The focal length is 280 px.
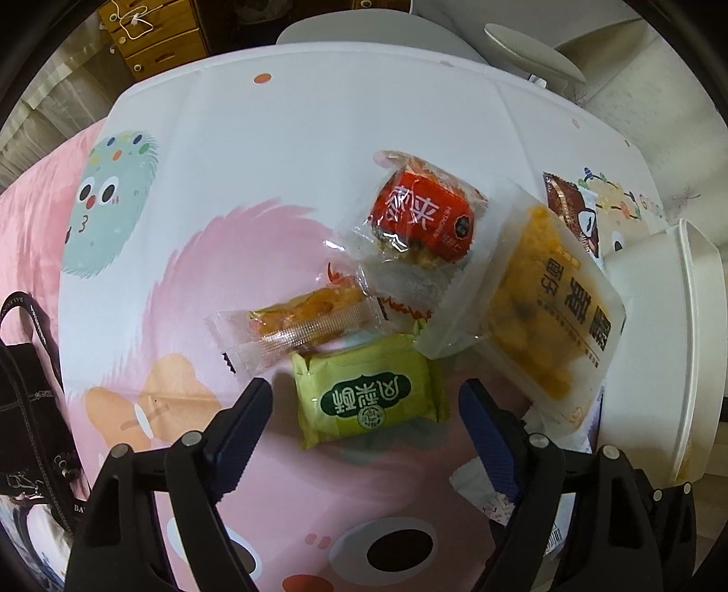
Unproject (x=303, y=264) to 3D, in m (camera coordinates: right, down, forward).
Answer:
(-0.029, -0.021, 0.133)

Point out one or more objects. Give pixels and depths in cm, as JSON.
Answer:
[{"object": "pink cartoon cloth", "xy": [159, 282], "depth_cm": 12.3}, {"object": "green snack pack", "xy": [368, 398], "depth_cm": 11.4}]

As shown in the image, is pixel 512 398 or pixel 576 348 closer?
pixel 576 348

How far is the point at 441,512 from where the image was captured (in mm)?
129

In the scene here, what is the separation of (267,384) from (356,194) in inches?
4.07

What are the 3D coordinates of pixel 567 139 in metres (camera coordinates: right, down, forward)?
(0.189, -0.156, 0.171)

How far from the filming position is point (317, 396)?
11.0 cm

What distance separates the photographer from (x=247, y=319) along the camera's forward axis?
0.418ft

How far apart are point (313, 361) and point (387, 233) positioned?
0.063 meters

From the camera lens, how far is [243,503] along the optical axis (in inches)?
4.61

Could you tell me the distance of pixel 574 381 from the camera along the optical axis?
0.101 m

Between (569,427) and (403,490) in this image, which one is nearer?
(569,427)

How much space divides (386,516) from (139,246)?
209 mm

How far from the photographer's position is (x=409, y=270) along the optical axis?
0.125m

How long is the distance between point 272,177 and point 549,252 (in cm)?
14.5

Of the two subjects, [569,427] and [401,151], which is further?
[401,151]

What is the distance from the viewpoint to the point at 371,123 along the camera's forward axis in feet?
0.477

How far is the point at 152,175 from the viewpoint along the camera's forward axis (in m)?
0.126
